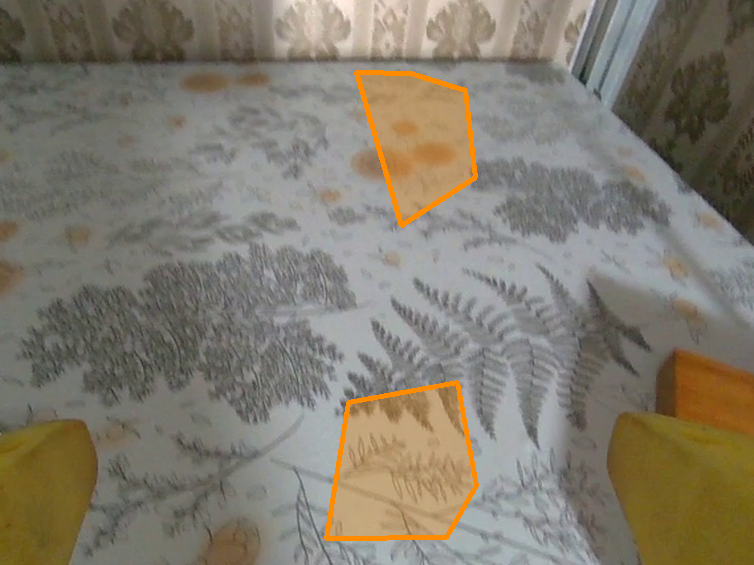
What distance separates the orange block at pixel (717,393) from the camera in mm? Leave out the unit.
211
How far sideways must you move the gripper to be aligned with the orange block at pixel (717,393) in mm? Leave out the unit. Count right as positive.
+153
